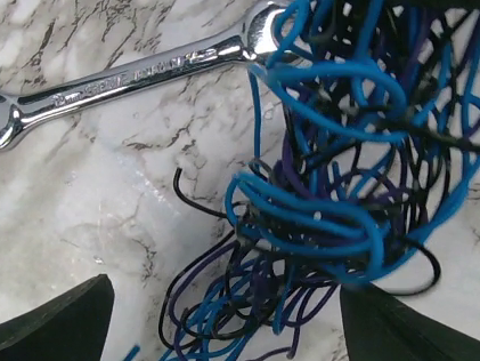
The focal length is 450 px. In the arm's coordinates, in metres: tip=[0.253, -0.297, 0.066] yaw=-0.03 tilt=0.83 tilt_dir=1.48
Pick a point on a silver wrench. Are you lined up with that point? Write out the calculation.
Silver wrench: at (246, 42)
Going straight down, the gripper lands at: (226, 272)
Gap right in the image ≈ 0.009 m
Gap up in the image ≈ 0.097 m
Image right, in the arm's axes = (cos(yaw), sin(yaw)) = (cos(-0.03), sin(-0.03)) = (1.000, -0.030)
Image up, in the arm's axes = (-sin(yaw), cos(yaw)) = (0.030, 1.000)
Move = gap right × image right + gap up × image up = 0.009 × (1.000, -0.030) + 0.097 × (0.030, 1.000) = (0.012, 0.097) m
Goal = tip + move = (0.253, -0.297) + (0.012, 0.097) = (0.265, -0.200) m
Distance to move = √(0.012² + 0.097²) = 0.098 m
Lined up (within 0.02 m)? 0.098 ≥ 0.02, so no
